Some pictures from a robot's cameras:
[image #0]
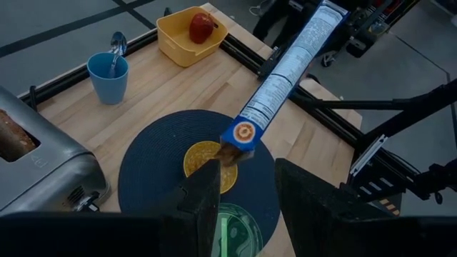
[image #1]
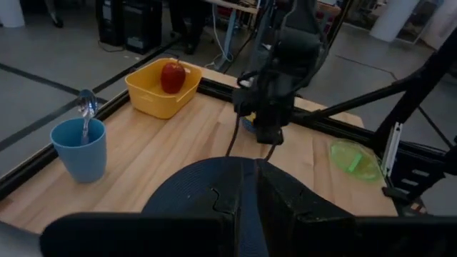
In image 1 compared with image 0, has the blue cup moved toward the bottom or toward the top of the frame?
toward the bottom
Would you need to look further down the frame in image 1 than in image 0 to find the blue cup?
yes
